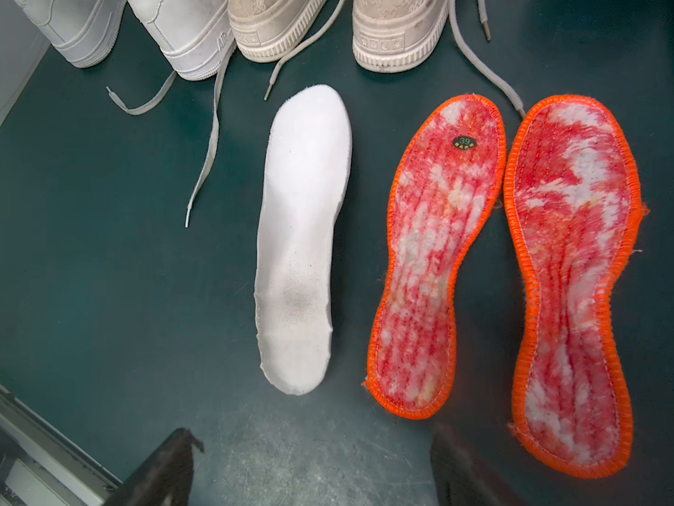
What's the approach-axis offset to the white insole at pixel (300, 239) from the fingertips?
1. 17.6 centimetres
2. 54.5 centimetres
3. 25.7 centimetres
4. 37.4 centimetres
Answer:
1. 17.6 centimetres
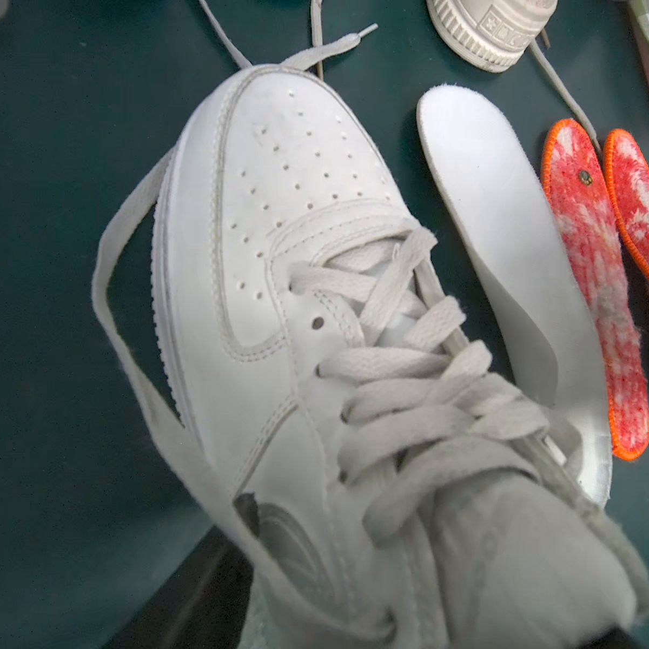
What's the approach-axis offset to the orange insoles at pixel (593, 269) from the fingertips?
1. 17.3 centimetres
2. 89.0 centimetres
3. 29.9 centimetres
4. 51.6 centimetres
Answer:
1. 17.3 centimetres
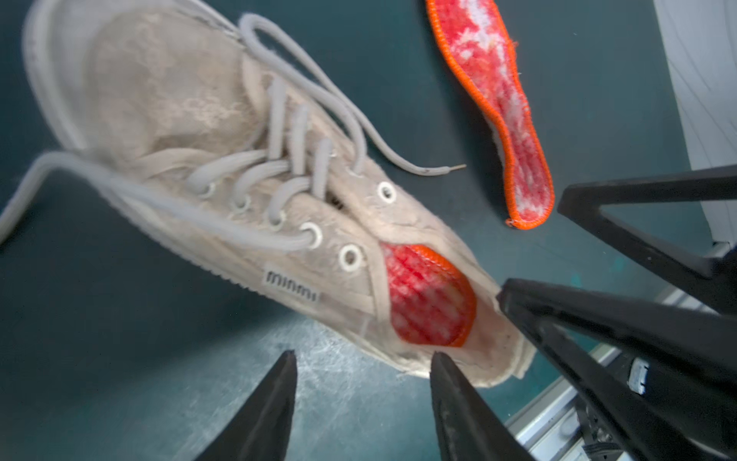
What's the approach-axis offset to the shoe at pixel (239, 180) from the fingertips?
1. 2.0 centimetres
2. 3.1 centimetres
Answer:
2. 3.1 centimetres
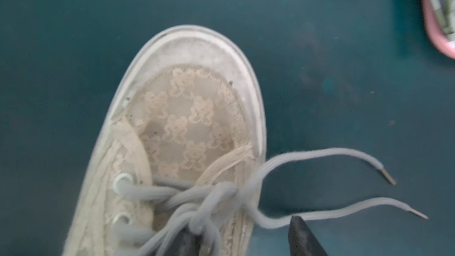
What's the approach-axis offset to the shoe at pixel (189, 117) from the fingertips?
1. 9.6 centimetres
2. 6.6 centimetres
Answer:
2. 6.6 centimetres
